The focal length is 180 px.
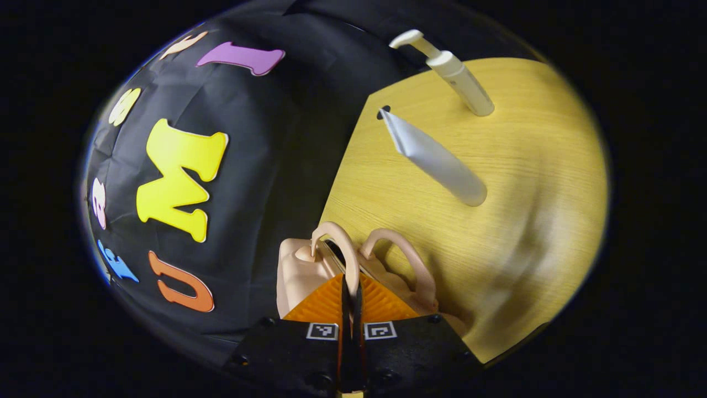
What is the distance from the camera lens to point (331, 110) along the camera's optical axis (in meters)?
0.49

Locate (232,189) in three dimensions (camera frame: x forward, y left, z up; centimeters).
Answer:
(41.6, 33.7, 4.1)

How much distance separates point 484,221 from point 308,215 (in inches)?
18.67

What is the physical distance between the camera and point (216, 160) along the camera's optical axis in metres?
0.37

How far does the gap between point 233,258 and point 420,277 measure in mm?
558

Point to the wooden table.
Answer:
[525, 193]

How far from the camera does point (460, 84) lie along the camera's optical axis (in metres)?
0.15

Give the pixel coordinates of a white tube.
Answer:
[436,160]

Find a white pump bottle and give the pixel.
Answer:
[461,83]

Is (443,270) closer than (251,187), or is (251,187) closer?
(443,270)

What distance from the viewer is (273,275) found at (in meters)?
0.53

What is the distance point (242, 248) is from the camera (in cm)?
46.5

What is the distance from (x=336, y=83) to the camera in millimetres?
457

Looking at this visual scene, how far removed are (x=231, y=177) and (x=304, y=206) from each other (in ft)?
0.81

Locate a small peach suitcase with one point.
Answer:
(295, 268)

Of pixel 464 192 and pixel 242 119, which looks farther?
pixel 242 119

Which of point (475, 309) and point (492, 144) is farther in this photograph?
point (492, 144)

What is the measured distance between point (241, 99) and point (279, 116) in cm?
14.8

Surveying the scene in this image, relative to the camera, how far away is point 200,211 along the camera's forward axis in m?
0.38

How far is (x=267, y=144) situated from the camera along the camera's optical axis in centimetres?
42.9

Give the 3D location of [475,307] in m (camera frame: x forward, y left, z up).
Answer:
(0.144, -0.157, -0.152)
